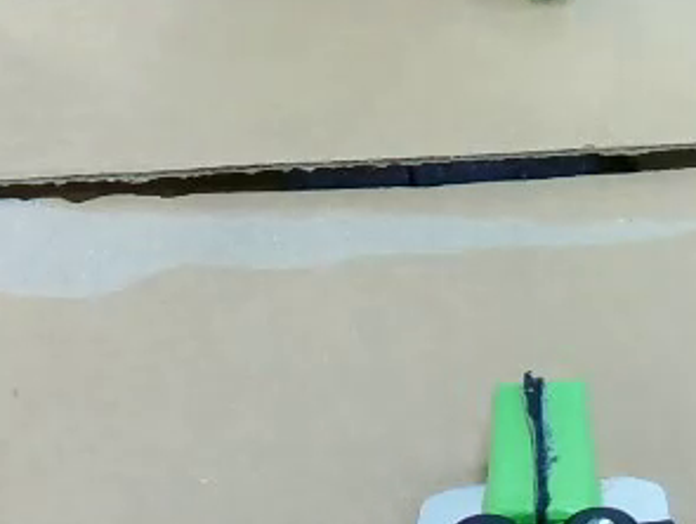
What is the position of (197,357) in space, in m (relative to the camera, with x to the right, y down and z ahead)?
(-0.030, 0.019, 0.168)

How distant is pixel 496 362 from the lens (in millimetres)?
167

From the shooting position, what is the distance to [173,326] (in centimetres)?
17.4

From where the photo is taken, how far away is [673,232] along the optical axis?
0.204 m

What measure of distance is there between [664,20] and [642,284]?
13.1cm

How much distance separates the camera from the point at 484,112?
0.236m

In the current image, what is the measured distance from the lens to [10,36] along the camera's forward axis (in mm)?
269

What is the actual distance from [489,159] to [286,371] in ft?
0.291

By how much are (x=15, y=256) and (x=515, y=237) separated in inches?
4.66

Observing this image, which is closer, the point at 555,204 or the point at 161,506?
the point at 161,506

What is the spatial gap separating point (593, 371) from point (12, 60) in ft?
0.642

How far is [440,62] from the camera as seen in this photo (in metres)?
0.255

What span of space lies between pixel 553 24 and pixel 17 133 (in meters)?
0.174

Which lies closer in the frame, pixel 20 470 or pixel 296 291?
pixel 20 470

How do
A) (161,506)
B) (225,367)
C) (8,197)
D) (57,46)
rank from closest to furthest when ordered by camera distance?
(161,506) → (225,367) → (8,197) → (57,46)

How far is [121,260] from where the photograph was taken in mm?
187

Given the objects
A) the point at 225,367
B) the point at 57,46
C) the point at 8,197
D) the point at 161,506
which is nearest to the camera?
the point at 161,506

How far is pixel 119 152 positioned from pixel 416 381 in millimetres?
108

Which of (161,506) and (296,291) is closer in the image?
(161,506)

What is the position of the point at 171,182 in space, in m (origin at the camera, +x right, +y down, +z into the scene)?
(-0.048, -0.020, 0.225)

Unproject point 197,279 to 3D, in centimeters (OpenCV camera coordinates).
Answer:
(-3.3, 0.4, 18.3)

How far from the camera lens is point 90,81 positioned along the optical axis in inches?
9.71

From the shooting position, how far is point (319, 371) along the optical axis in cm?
16.6
